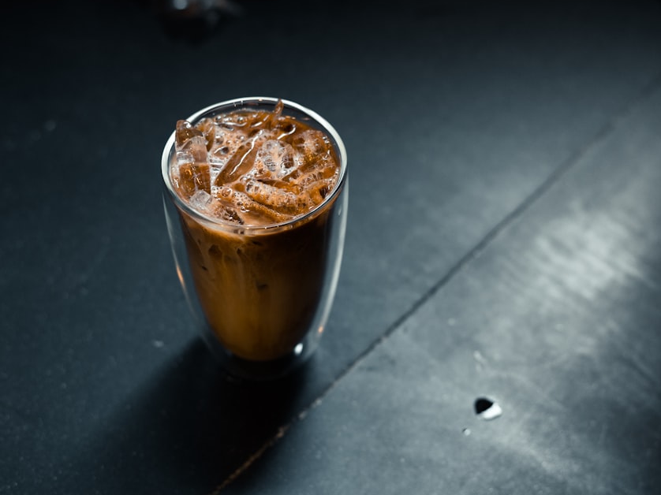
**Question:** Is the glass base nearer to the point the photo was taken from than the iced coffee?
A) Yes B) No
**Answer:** B)

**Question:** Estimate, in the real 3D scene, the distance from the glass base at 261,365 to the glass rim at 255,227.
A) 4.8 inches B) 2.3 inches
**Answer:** A)

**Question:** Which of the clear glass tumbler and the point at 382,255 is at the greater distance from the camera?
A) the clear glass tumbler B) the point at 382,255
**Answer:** B)

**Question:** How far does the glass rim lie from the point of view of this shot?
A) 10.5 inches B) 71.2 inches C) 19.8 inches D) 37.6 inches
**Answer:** C)

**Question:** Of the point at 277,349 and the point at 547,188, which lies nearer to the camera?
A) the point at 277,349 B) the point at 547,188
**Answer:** A)

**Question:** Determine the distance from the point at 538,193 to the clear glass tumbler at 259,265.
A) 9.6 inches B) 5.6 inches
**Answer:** A)

